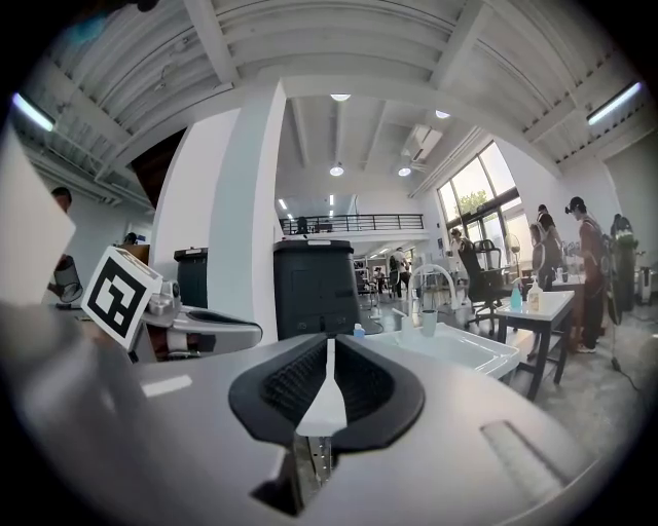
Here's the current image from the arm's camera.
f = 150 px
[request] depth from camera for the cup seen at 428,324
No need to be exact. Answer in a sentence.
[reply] The cup seen at 428,324 is at a depth of 64 centimetres.
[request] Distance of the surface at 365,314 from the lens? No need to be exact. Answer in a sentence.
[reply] The z-distance from the camera to the surface at 365,314 is 320 centimetres.
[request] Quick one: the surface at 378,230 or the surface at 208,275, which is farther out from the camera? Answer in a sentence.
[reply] Of the two, the surface at 208,275 and the surface at 378,230, the farther is the surface at 378,230.
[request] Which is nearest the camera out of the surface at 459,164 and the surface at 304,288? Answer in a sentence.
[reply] Measured from the camera, the closer of the surface at 459,164 and the surface at 304,288 is the surface at 304,288.
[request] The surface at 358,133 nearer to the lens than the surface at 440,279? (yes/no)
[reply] no
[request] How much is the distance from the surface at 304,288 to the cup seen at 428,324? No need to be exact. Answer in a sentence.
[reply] A straight line from the surface at 304,288 to the cup seen at 428,324 would be 66 centimetres long.
